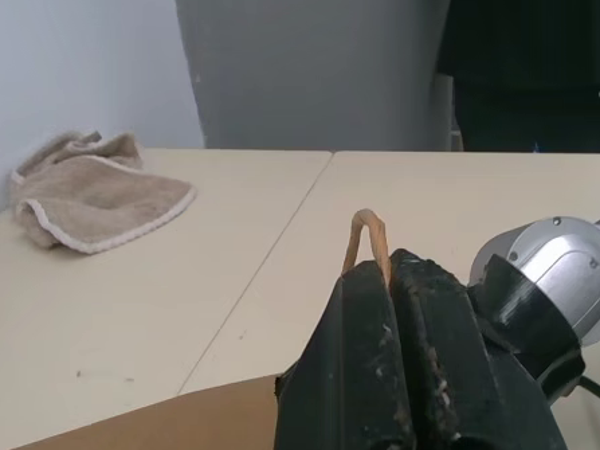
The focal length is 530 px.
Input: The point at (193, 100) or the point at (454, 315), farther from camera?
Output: The point at (193, 100).
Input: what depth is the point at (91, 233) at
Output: Roughly 24in.
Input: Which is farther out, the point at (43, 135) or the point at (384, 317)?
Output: The point at (43, 135).
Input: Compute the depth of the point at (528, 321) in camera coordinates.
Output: Roughly 8in.
